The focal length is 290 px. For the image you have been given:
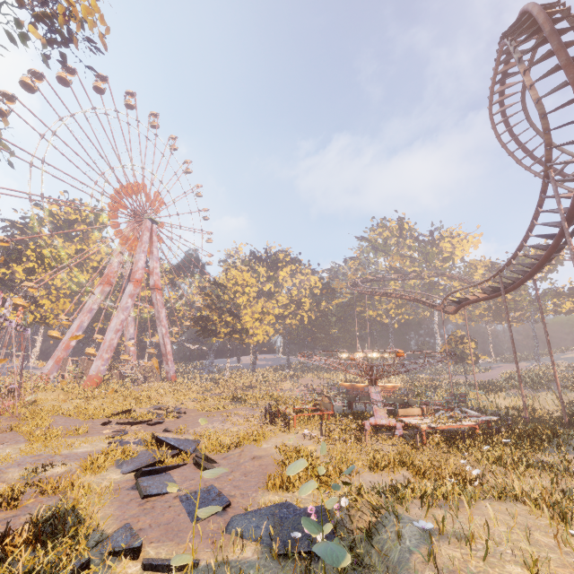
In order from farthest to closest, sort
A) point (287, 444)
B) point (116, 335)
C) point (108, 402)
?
point (116, 335)
point (108, 402)
point (287, 444)

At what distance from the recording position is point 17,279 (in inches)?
1630

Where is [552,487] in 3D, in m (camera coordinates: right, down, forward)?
(6.24, 4.70, 6.73)

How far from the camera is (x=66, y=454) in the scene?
11.2 metres

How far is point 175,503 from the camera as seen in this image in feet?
24.2

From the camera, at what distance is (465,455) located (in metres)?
9.86

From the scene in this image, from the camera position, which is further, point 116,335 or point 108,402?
point 116,335

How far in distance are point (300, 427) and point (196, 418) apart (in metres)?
7.77

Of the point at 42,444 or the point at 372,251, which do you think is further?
the point at 372,251

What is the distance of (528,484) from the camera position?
23.3 ft

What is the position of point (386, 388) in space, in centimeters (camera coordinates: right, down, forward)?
(1226, 1259, 3550)

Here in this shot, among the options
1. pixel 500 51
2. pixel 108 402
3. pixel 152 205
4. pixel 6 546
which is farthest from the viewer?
pixel 152 205

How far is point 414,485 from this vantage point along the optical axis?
21.8 feet

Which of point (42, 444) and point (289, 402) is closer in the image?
point (42, 444)

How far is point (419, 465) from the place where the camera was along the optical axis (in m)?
9.61

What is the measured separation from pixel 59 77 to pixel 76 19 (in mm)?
32752

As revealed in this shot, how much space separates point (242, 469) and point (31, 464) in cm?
752

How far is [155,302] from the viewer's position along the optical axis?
47125mm

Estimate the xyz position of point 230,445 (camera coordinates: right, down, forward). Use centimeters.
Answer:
(-235, 664, 1203)

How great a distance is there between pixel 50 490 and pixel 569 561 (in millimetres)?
11412

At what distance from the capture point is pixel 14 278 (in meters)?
45.4

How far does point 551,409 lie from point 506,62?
27.8 meters

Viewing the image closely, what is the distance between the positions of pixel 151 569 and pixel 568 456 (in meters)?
12.7
